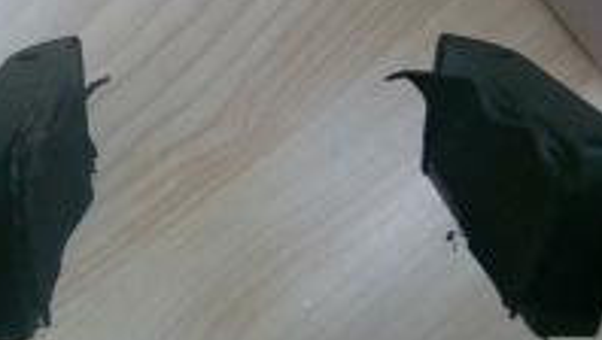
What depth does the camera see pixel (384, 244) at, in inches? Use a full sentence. Looking through the camera, pixel (384, 244) is about 8.9 in away.
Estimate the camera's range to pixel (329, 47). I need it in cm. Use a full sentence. The camera sees pixel (329, 47) at a depth of 22.1 cm.
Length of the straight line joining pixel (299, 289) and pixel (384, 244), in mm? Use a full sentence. The distance separating pixel (299, 289) and pixel (384, 244) is roughly 32 mm.
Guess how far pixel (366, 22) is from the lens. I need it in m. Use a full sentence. In camera coordinates, pixel (366, 22) has a depth of 0.223 m.
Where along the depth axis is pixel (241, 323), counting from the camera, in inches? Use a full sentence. The distance between the lens and pixel (241, 323) is 8.6 in.
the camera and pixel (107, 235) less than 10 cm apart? No.
